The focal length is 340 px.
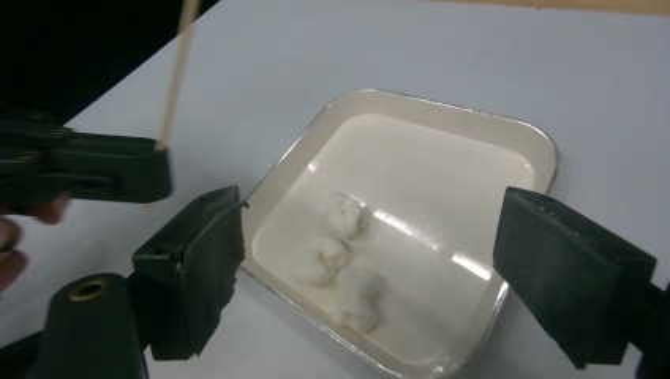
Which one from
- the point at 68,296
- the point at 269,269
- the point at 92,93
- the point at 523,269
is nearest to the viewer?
the point at 68,296

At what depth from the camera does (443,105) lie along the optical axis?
0.704 feet

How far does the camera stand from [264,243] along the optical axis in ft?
0.70

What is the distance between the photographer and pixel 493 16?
284 mm

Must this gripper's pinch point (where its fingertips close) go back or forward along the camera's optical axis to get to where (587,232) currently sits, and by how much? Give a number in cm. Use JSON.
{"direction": "back", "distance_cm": 4.3}

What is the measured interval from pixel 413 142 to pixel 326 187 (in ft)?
0.21

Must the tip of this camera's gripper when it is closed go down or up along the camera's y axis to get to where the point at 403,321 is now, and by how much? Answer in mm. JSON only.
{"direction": "down", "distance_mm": 57}

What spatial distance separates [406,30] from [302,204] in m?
0.20

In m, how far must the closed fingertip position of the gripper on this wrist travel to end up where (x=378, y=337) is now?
0.08

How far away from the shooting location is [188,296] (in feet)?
0.21

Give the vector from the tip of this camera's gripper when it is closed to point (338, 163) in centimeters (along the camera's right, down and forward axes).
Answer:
(-0.6, -2.4, 12.4)

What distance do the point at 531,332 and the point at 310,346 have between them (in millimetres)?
102

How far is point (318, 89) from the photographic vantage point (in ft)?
0.97

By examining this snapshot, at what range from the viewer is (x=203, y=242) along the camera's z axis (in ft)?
0.23

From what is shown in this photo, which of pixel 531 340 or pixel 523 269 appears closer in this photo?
pixel 523 269

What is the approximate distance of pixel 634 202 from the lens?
0.17 m

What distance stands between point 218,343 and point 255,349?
0.90 inches

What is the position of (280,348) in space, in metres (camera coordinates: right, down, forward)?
(-0.028, 0.081, 0.175)

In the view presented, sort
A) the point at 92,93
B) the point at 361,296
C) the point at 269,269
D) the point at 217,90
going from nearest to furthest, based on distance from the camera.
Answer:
the point at 361,296
the point at 269,269
the point at 217,90
the point at 92,93

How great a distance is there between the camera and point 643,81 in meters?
0.20

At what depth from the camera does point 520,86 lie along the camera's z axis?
23.1 centimetres

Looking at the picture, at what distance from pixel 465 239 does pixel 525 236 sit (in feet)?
0.33

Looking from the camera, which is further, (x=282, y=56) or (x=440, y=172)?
(x=282, y=56)

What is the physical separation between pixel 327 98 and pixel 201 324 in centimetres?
23.8

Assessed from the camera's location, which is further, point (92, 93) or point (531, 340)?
point (92, 93)

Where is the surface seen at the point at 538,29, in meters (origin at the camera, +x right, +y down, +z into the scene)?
(0.155, -0.122, 0.259)

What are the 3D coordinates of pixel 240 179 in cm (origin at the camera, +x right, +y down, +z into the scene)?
(-7.0, -0.7, 25.7)
